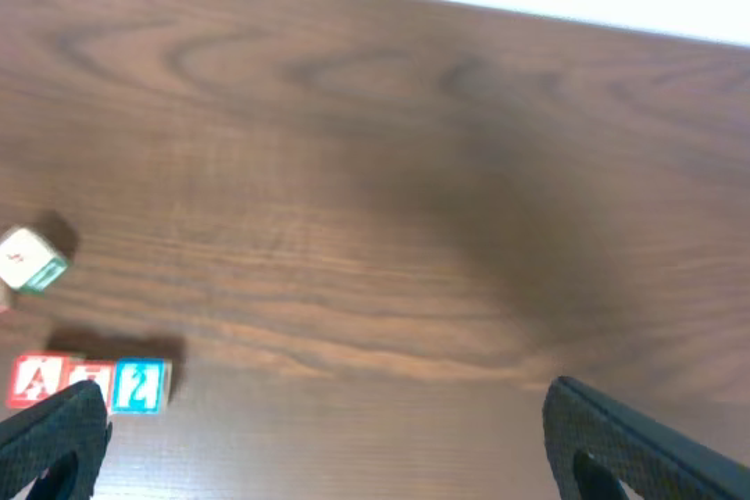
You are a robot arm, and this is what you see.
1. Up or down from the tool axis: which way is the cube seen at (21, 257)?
Move the gripper down.
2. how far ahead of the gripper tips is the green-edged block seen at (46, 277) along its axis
Roughly 7.9 in.
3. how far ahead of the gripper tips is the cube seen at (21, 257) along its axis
Roughly 7.5 in.
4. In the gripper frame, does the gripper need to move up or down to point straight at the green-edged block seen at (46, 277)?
Shift down.
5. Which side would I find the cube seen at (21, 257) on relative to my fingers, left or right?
Confirmed: left.
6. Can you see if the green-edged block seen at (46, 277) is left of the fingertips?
yep
